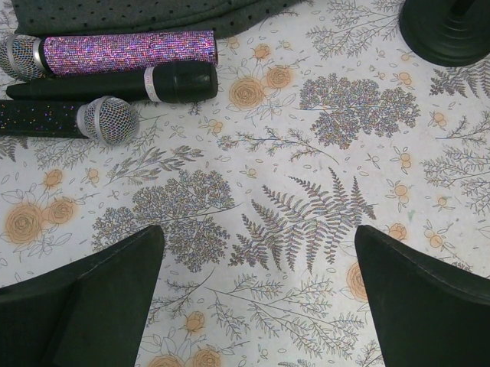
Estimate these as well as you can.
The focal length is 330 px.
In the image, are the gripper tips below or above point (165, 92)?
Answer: below
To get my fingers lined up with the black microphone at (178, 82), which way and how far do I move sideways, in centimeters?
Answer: 8.8 to the left
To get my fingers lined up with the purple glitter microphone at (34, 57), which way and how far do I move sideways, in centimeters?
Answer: 24.7 to the left
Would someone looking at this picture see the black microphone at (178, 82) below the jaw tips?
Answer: no
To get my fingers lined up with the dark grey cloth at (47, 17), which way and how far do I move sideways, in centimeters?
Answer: 24.6 to the left
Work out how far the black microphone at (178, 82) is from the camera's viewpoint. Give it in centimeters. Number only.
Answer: 33.5
